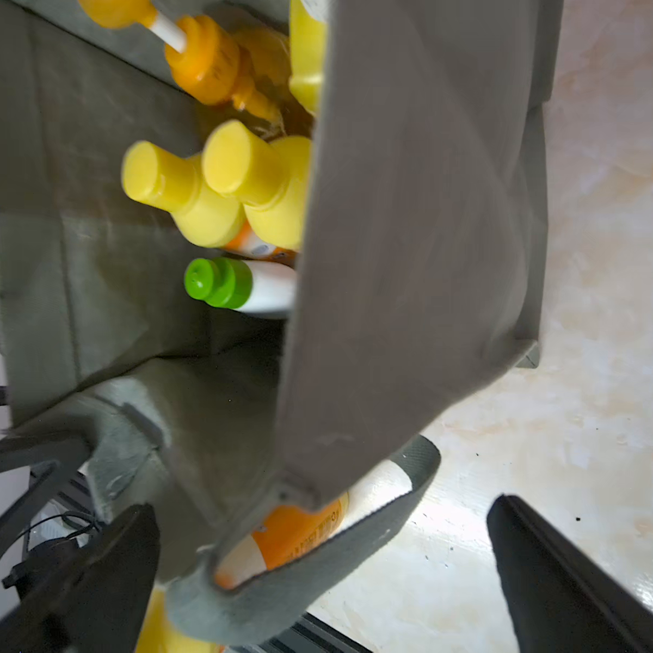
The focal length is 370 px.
Question: offset fingertips→the yellowish bottle seen at x=161, y=178, gripper frame, all three axes
(Unit: centimetres)
Answer: Relative to the jaws and in their own frame, the yellowish bottle seen at x=161, y=178 is 8.2 centimeters left, 6.3 centimeters up and 12.6 centimeters forward.

Question: offset fingertips→the yellow cap seen at x=245, y=171, gripper frame, all three axes
(Unit: centimetres)
Answer: Relative to the jaws and in their own frame, the yellow cap seen at x=245, y=171 is 3.5 centimeters left, 6.9 centimeters up and 10.1 centimeters forward.

